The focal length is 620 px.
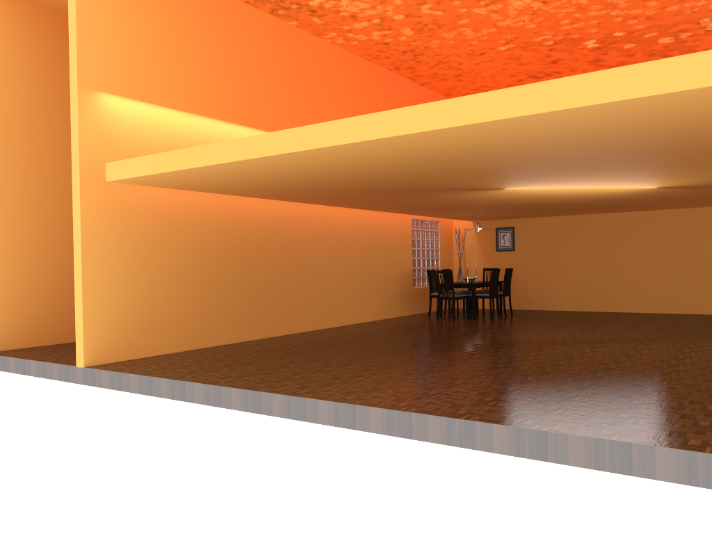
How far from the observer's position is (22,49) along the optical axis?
7.40 m

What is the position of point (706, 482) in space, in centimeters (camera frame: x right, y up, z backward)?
(165, -102, -290)

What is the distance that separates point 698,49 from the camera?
973cm

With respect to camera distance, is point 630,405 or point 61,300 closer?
point 630,405

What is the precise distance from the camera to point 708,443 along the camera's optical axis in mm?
3049

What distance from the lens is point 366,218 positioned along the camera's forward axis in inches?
387

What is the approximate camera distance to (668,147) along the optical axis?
4414 millimetres

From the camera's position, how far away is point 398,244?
34.9 ft

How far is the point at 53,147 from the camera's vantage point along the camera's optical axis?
7.69 metres

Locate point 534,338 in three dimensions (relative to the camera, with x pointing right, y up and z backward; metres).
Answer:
(2.09, -0.85, -7.24)

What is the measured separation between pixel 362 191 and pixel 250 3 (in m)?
2.96

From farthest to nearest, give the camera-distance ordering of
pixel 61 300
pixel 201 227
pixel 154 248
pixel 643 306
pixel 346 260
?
pixel 643 306, pixel 346 260, pixel 61 300, pixel 201 227, pixel 154 248

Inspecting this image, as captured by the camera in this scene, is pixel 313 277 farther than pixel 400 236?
No

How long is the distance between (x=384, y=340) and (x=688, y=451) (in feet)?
15.2

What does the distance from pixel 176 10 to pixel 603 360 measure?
5.72m

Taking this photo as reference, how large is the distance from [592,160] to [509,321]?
4777mm

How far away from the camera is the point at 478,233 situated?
1207 cm

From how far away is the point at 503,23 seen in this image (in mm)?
8482

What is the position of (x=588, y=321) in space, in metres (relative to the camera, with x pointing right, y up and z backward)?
(3.45, -0.81, -9.14)

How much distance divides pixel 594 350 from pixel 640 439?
327 cm

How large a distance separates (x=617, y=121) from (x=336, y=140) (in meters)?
1.73

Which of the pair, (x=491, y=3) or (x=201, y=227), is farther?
(x=491, y=3)

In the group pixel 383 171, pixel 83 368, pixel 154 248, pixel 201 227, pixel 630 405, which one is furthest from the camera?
pixel 201 227
